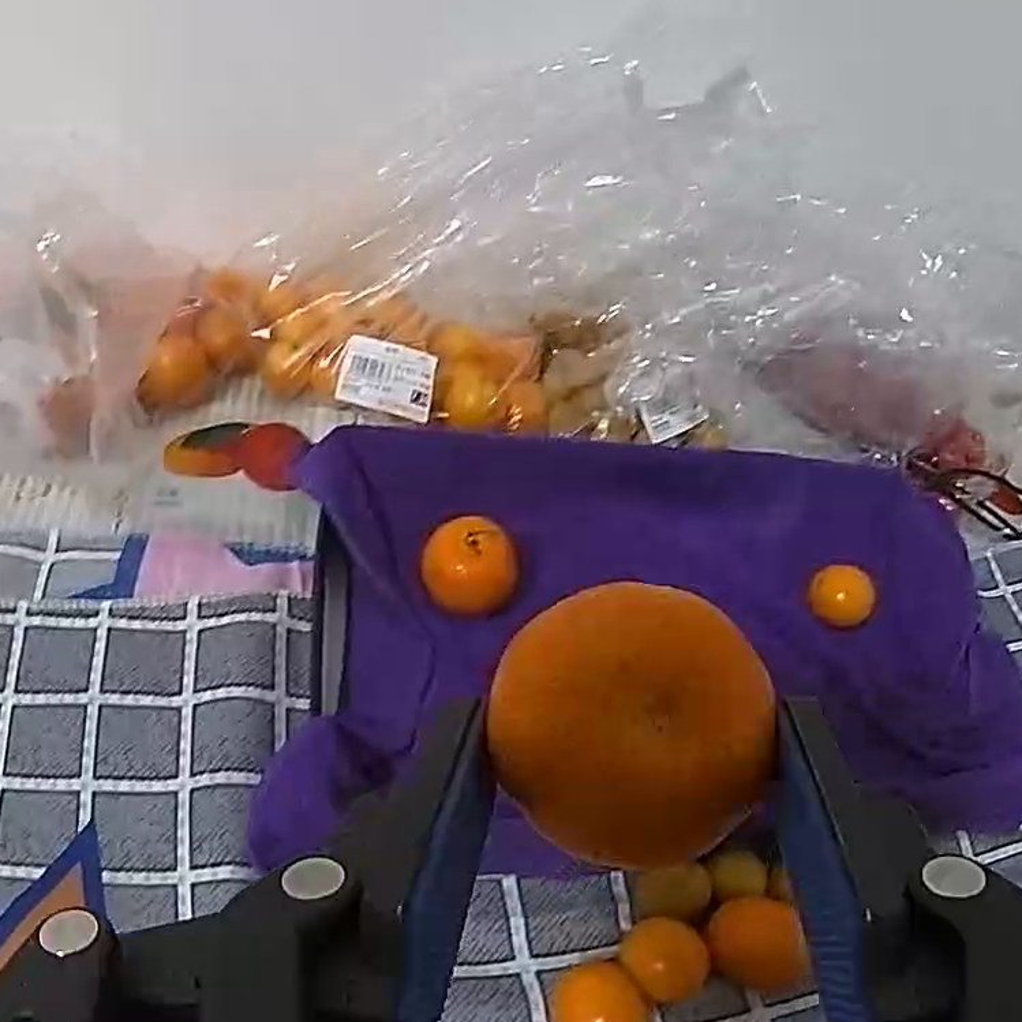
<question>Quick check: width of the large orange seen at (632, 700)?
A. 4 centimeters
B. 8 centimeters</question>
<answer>A</answer>
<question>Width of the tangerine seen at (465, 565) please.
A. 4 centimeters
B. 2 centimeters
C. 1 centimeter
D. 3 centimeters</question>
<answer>A</answer>
